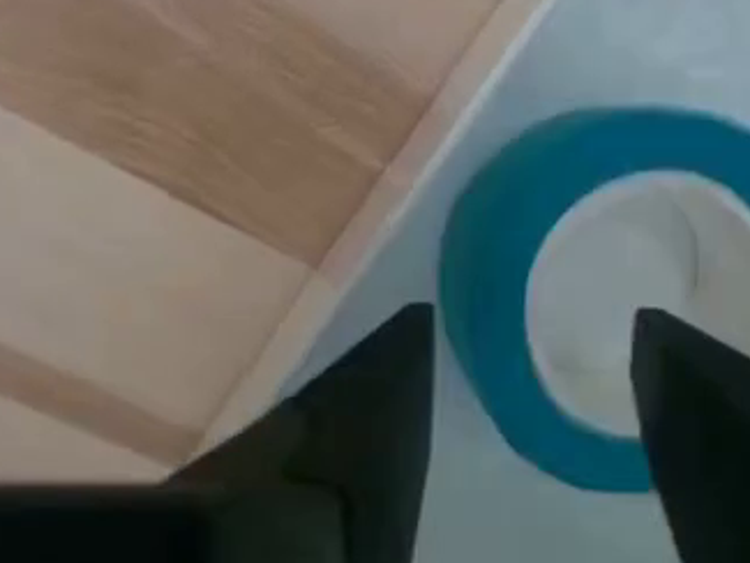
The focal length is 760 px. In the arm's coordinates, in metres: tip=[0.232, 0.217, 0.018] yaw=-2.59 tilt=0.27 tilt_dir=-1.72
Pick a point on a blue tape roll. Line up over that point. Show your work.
Blue tape roll: pixel (589, 146)
Spot straight below the gripper: (527, 322)
Error right in the image ≈ 0.010 m
Error up in the image ≈ 0.026 m
Image right, in the arm's axes = (cos(yaw), sin(yaw)) = (cos(-2.59), sin(-2.59)) = (-0.852, -0.524)
Image up, in the arm's axes = (-sin(yaw), cos(yaw)) = (0.524, -0.852)
Move = error right · image right + error up · image up = 0.010 · (-0.852, -0.524) + 0.026 · (0.524, -0.852) = (0.005, -0.027) m
Goal = tip + move = (0.232, 0.217) + (0.005, -0.027) = (0.237, 0.190) m
Distance to move = √(0.005² + (-0.027)²) = 0.027 m
Lined up to begin with (within 0.02 m)? 0.027 ≥ 0.02, so no
